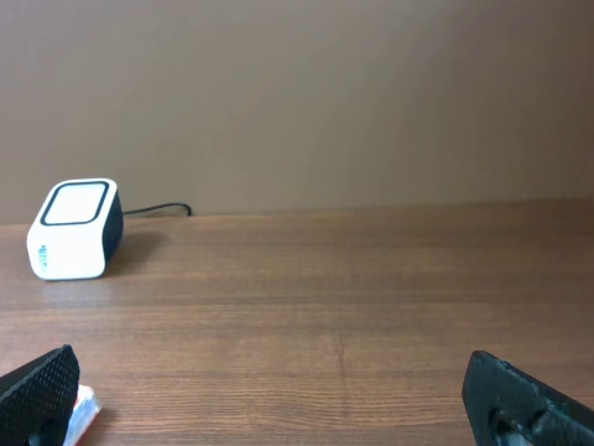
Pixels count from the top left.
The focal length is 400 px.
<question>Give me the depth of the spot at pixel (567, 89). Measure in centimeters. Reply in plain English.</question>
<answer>The camera is separated from the spot at pixel (567, 89) by 58.2 cm.</answer>
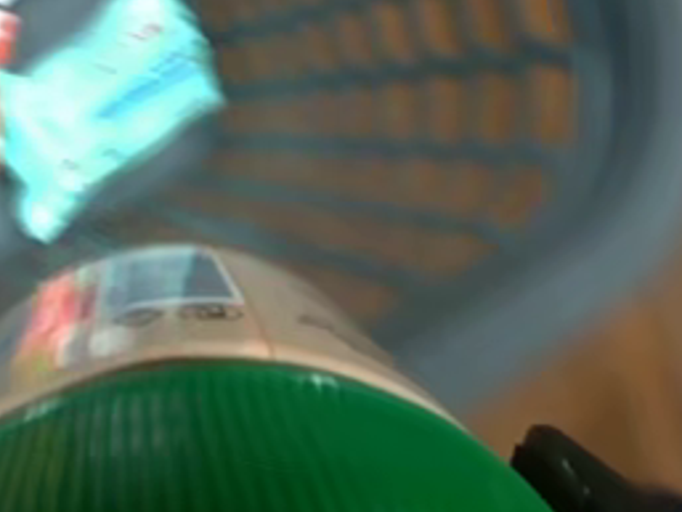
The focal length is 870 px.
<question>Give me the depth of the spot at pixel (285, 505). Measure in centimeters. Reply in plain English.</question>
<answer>The camera is separated from the spot at pixel (285, 505) by 6.5 cm.</answer>
